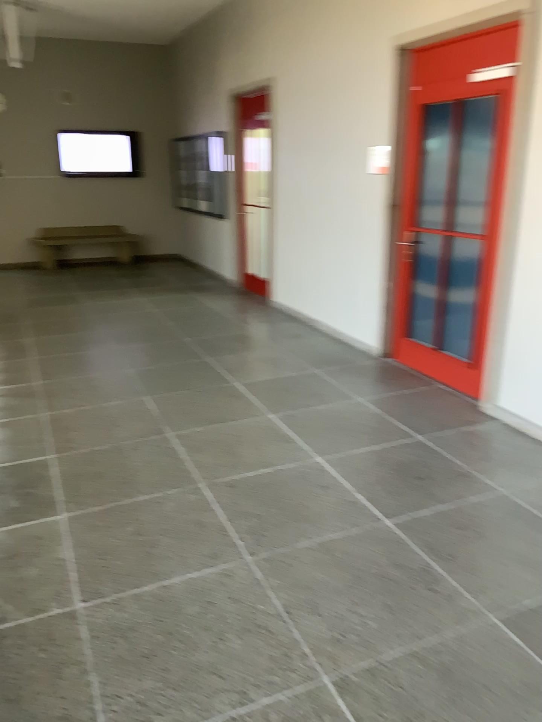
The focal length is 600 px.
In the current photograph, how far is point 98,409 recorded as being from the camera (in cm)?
403

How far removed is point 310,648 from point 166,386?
2.67m

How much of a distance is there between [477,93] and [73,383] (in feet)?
11.3

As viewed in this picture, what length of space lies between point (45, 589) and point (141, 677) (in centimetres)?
62

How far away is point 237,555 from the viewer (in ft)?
8.31

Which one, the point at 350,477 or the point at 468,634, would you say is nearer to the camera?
the point at 468,634

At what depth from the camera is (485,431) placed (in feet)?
12.2

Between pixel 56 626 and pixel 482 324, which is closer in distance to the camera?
pixel 56 626

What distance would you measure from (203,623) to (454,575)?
3.33ft

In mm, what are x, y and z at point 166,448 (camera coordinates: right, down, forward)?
(-601, 555, 3494)

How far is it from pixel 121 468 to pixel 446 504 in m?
1.70

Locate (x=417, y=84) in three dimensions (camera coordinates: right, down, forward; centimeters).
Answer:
(108, -197, 439)

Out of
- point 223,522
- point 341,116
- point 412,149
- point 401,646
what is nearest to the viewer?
point 401,646

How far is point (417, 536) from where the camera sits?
8.75ft

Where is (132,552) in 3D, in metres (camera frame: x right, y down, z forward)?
(-0.58, 0.85, 2.55)

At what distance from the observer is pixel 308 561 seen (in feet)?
8.20

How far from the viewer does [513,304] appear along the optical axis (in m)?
3.75

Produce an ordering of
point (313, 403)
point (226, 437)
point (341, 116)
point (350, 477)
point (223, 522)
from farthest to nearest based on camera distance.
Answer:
1. point (341, 116)
2. point (313, 403)
3. point (226, 437)
4. point (350, 477)
5. point (223, 522)

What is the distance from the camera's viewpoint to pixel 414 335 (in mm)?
4949

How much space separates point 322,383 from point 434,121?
2084 mm

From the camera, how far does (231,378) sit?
15.1 feet

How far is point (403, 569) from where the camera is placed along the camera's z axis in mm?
2443
